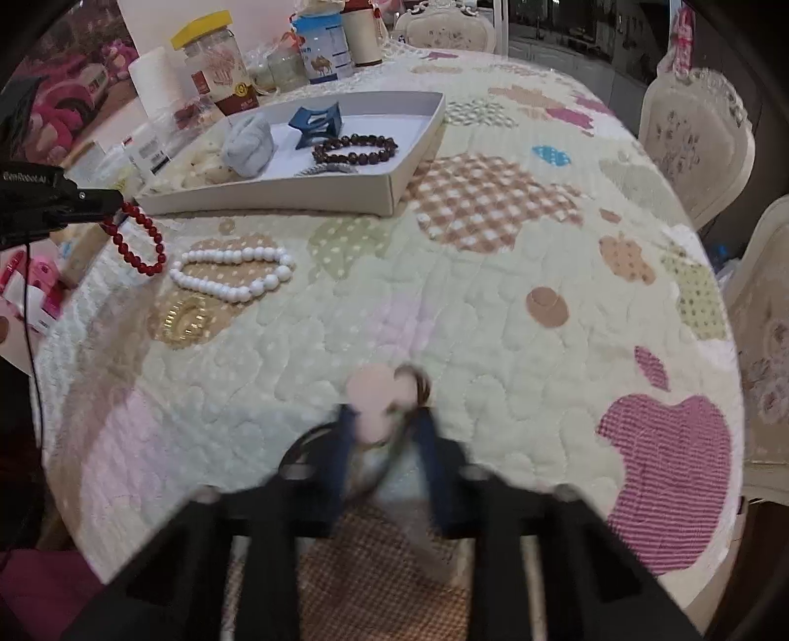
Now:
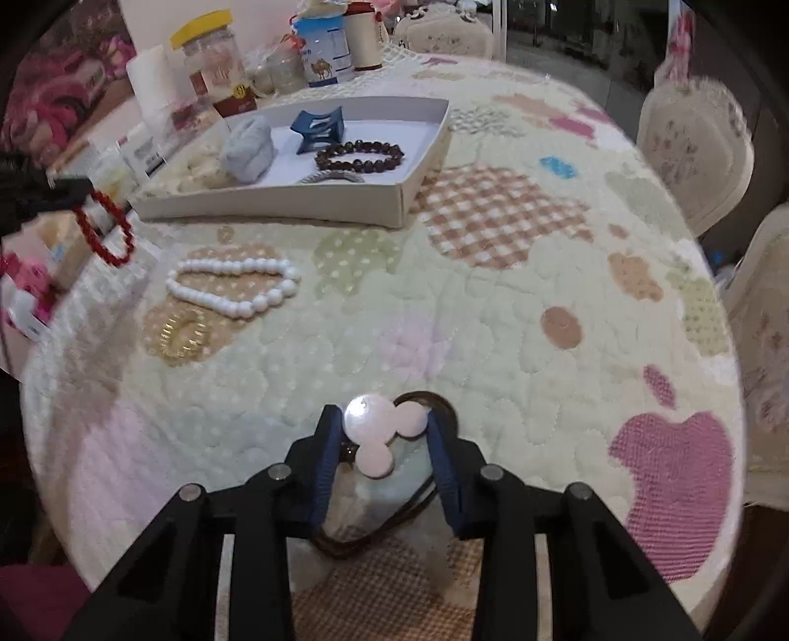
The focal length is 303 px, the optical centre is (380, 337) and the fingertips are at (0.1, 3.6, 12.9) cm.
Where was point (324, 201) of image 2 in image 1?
[318, 193]
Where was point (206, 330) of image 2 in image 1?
[207, 314]
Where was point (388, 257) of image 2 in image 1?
[378, 243]
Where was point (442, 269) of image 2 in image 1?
[430, 253]
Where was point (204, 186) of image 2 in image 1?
[207, 181]
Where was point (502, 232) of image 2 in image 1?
[491, 217]
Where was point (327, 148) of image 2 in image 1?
[324, 143]
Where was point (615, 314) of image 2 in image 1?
[604, 295]
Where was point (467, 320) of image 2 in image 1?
[452, 300]
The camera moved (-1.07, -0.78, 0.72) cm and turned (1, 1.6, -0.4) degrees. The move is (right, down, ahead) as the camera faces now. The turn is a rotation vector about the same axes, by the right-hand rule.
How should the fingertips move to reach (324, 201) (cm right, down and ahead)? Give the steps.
Match in image 1: (318, 193)
Lens distortion: too large to triangulate
Depth ≈ 18.3 cm
Right of the camera ≈ -3.7 cm
Down from the camera ≈ -9.0 cm
From the fingertips = (right, down, depth) − fingertips = (-3.7, -9.0, 18.3) − (0.1, 3.6, 12.9) = (-3.8, -12.6, 5.4) cm
Between the fingers? no
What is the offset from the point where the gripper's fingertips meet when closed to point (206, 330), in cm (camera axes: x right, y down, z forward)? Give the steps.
Match in image 1: (207, 314)
Lens distortion: too large to triangulate
Depth ≈ 16.5 cm
Right of the camera ≈ -10.7 cm
Down from the camera ≈ -0.5 cm
From the fingertips = (right, down, depth) − fingertips = (-10.7, -0.5, 16.5) − (0.1, 3.6, 12.9) = (-10.8, -4.1, 3.6) cm
Between the fingers? no
